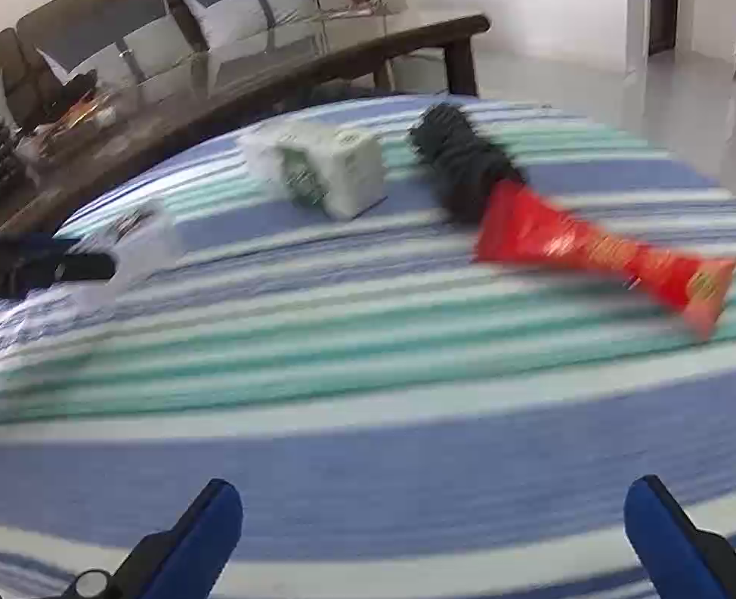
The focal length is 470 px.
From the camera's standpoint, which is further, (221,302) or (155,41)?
(155,41)

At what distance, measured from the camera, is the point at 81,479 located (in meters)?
0.18

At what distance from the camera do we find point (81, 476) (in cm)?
18.0

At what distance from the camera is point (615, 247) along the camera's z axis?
178mm

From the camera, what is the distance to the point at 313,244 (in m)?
0.28

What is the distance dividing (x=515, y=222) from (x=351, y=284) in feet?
0.29

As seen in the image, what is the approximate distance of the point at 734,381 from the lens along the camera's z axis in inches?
5.77

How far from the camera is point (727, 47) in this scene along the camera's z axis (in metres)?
2.22

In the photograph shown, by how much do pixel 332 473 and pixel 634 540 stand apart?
10.5 cm

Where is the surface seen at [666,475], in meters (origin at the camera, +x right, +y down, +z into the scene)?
(0.102, 0.059, 0.128)

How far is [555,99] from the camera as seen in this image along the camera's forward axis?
173.7 centimetres

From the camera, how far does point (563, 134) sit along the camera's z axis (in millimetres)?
346

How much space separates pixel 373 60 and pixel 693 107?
1874mm

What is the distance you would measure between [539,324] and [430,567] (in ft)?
0.38

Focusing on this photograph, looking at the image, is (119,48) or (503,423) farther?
(119,48)

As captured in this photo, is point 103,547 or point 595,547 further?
point 103,547

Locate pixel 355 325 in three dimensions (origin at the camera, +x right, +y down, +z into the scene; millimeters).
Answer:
(-6, 12, 216)
